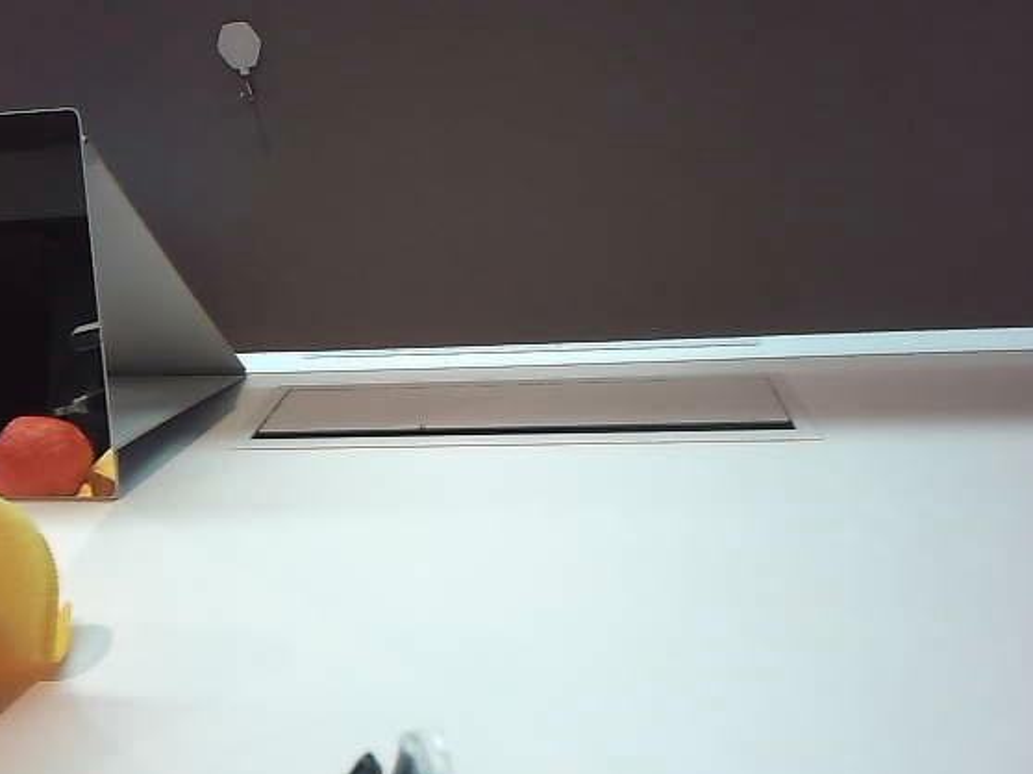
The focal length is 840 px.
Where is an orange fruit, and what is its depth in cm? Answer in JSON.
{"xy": [41, 458], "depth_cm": 52.6}
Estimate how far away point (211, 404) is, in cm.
66.0
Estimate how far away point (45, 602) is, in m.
0.360
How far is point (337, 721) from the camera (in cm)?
33.4
